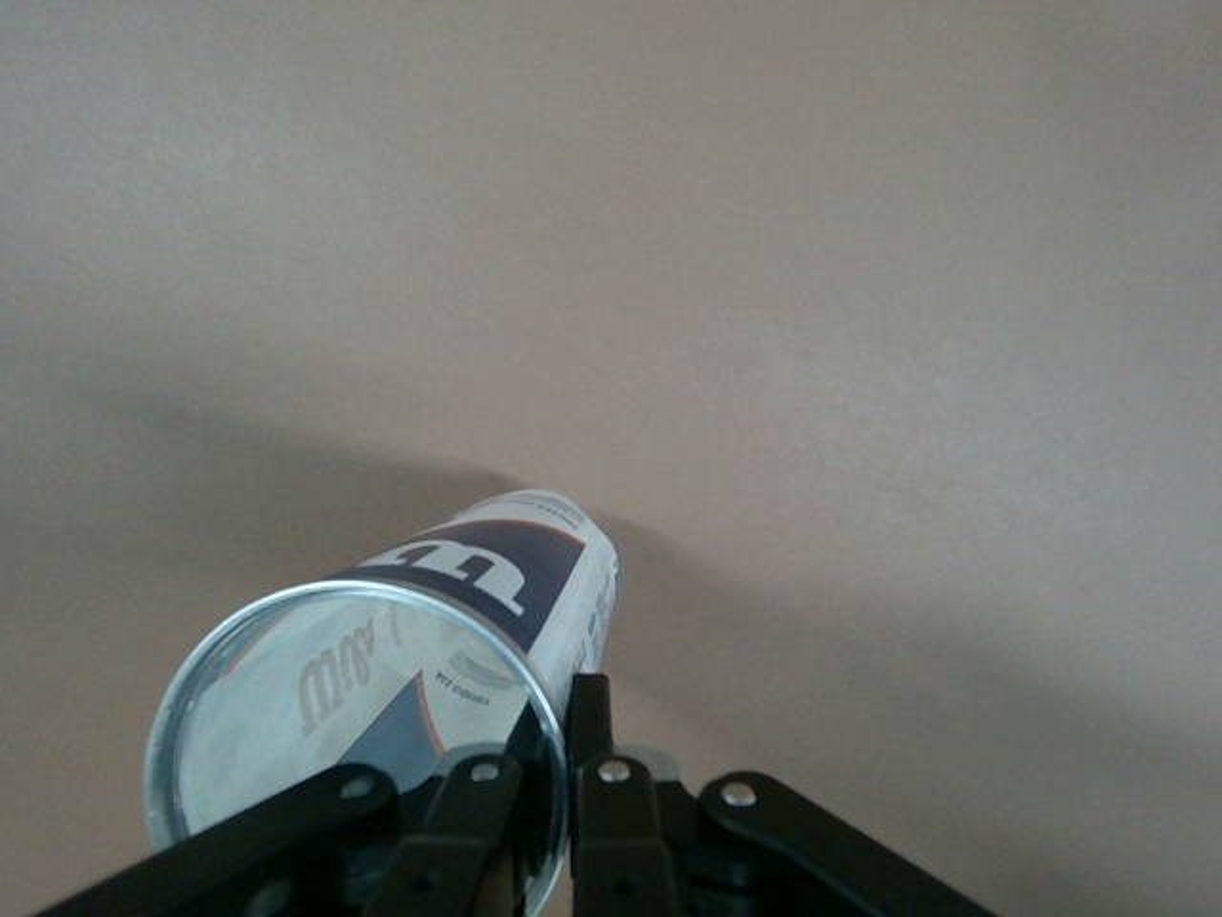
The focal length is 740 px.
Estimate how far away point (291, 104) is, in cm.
35.1
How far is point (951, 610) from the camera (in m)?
0.39
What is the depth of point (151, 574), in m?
0.37
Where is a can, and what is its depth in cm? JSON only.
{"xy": [434, 654], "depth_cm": 20.7}
